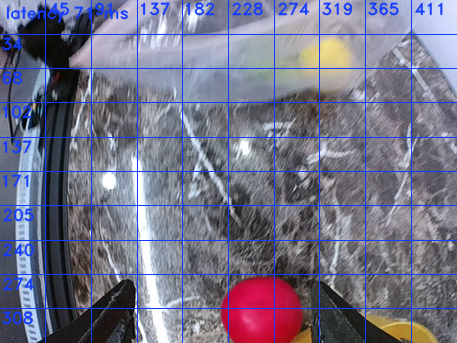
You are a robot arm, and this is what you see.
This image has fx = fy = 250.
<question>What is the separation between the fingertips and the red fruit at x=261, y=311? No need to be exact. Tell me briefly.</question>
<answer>Estimated at 12 centimetres.</answer>
